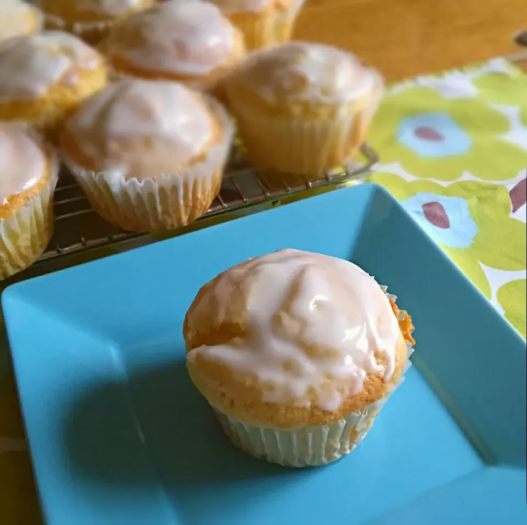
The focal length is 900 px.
From the image, the width of the white icing glaze @ (304,327) is estimated at 6.6 centimetres.
From the viewpoint of this photo, the white paper cupcake liner @ (308,436) is 29.3 centimetres away.
To fit around the white paper cupcake liner @ (308,436), the fingers should spread 6.3 centimetres.
The muffin @ (296,355) has a depth from the camera of 28.6 centimetres.
As the crow flies, the muffin @ (296,355) to the white icing glaze @ (304,327) is 0.9 centimetres.
The width across the muffin @ (296,355) works out to 7.2 centimetres.
